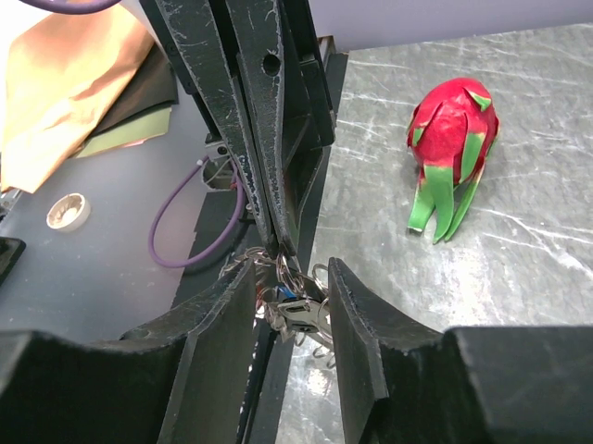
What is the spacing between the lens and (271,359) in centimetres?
37.1

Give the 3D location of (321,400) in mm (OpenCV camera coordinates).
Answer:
(16, 168, 337)

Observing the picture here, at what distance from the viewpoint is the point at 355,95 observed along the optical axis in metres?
0.561

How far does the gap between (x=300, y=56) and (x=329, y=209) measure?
0.280 meters

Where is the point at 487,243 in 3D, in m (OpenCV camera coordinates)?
(0.194, 0.025, 0.380)

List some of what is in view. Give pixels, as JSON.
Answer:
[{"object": "keyring", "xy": [286, 272]}, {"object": "keys", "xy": [306, 311]}]

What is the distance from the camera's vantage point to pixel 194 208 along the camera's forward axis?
50.6 centimetres

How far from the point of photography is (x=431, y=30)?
1.979 feet

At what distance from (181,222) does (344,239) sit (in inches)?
8.95

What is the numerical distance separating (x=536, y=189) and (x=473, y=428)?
44.7cm

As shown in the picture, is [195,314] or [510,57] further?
[510,57]

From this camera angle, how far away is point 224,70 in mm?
154

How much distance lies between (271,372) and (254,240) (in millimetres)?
158

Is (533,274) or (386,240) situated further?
(386,240)

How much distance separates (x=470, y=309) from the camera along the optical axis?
0.350m

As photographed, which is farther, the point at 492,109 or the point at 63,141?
the point at 63,141

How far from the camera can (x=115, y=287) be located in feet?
1.528

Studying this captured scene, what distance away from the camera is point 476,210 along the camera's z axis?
1.326ft
